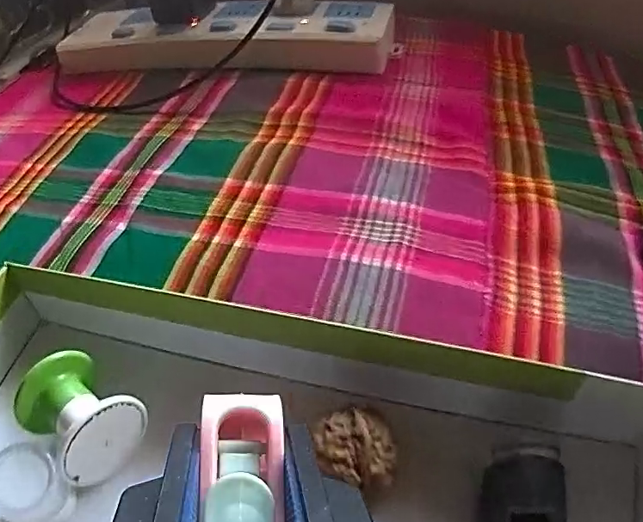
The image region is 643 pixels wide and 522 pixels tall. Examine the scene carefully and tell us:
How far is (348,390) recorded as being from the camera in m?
0.17

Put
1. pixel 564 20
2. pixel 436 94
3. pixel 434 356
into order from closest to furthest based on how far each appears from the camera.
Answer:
pixel 434 356 → pixel 436 94 → pixel 564 20

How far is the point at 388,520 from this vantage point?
142mm

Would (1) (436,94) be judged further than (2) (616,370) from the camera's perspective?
Yes

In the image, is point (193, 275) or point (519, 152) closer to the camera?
point (193, 275)

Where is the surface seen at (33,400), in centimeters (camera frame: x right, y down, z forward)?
(-9.0, 4.3, 14.5)

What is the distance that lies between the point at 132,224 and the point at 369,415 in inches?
5.92

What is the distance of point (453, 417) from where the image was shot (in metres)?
0.16

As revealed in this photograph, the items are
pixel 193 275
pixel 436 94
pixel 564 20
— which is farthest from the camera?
pixel 564 20

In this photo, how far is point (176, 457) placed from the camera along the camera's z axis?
99 millimetres

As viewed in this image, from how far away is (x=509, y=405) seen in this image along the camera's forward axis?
0.15 metres

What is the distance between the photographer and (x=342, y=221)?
23.2cm

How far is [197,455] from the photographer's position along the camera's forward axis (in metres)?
0.10

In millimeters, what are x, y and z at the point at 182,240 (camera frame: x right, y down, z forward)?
(-61, -9, 227)

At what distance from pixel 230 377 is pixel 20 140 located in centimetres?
24.7

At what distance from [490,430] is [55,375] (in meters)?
0.14

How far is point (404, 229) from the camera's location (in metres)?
0.23

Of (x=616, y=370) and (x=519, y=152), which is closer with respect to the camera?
(x=616, y=370)

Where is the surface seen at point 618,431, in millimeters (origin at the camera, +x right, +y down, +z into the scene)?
(98, 51, 146)

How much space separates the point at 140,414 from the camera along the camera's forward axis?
0.489ft

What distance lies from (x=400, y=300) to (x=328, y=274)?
1.20 inches

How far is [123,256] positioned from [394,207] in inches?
4.83

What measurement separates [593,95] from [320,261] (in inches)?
9.63
